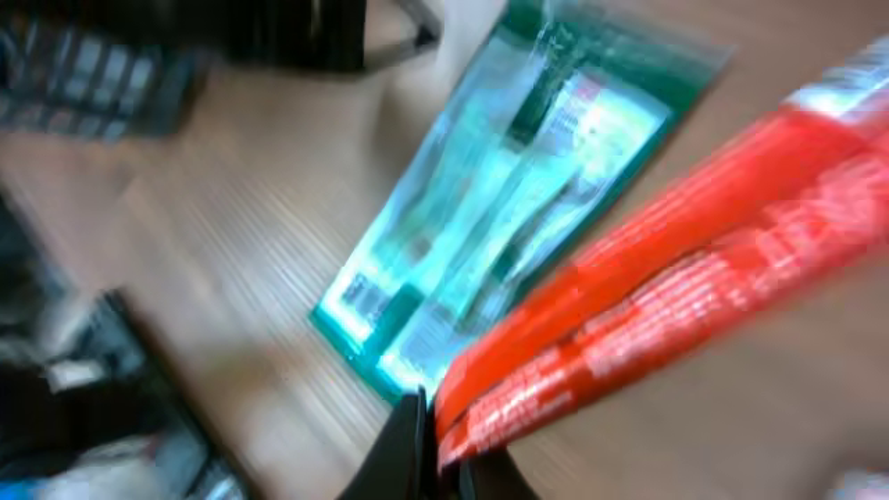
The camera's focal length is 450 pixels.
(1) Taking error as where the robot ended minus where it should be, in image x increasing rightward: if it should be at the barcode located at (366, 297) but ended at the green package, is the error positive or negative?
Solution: positive
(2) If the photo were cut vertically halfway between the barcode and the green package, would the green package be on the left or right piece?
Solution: right
